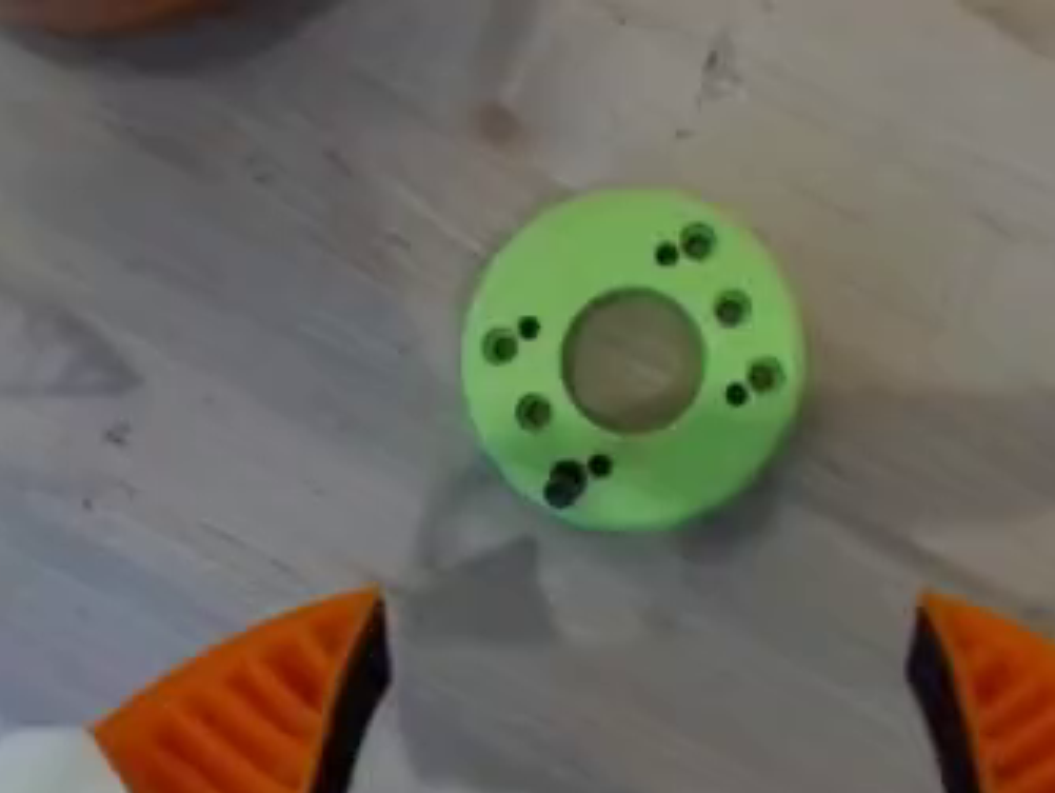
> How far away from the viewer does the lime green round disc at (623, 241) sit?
29.2 centimeters
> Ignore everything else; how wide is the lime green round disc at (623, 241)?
8.7 centimeters
